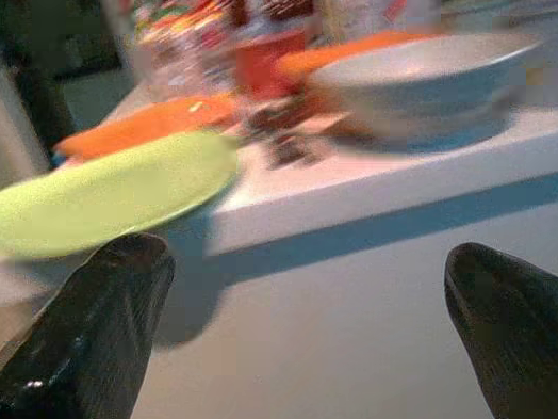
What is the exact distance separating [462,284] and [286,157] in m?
0.29

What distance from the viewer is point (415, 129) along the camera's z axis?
12.34 inches

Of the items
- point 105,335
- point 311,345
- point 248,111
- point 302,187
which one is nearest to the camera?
point 105,335

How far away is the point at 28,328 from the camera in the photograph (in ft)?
0.21

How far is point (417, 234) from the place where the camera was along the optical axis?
36.3 cm

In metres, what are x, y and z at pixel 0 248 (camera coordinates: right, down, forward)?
(-0.201, 0.028, 0.309)

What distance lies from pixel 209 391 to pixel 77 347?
1.276 ft

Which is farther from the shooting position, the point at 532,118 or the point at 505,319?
the point at 532,118

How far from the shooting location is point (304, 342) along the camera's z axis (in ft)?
1.31

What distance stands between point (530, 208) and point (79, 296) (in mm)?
384

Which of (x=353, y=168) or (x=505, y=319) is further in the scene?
(x=353, y=168)

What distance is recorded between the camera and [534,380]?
0.228 ft

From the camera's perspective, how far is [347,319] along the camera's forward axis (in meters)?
0.39

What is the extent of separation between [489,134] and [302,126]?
0.604 feet

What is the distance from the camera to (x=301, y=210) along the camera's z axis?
1.048ft

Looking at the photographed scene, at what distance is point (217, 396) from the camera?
418 mm

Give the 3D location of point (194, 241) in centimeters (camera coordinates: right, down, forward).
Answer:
(-6.2, 2.3, 31.8)

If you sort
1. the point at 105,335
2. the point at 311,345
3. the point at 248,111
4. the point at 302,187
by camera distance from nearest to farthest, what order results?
1. the point at 105,335
2. the point at 302,187
3. the point at 311,345
4. the point at 248,111

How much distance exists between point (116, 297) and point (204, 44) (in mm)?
635

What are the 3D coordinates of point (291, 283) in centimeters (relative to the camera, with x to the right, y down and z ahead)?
(1.0, 6.3, 36.8)

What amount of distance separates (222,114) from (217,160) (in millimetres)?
201

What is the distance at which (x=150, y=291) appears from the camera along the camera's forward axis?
86mm
